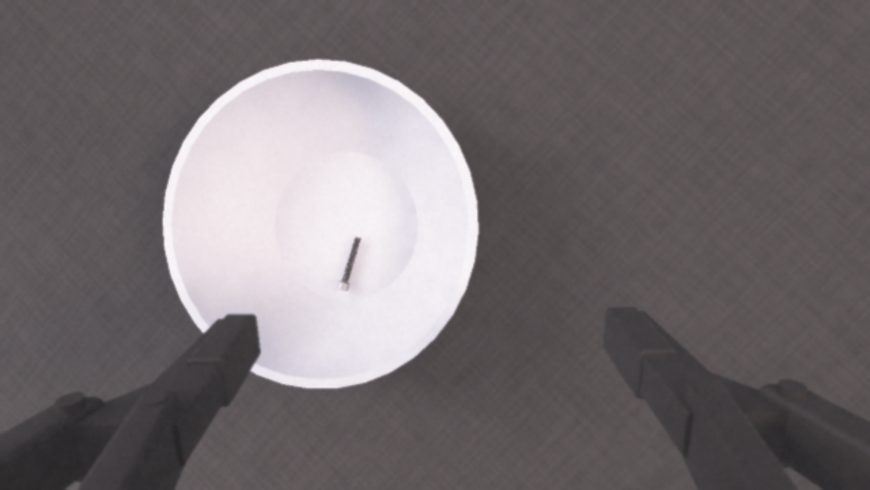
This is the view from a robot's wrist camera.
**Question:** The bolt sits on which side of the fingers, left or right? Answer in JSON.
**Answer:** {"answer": "left"}

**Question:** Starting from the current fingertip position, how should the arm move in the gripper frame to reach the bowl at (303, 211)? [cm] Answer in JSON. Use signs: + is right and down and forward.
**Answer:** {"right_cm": -5, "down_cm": -1, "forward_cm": 8}

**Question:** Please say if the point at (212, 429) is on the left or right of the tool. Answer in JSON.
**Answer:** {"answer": "left"}

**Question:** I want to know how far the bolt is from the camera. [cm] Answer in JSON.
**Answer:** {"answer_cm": 21}

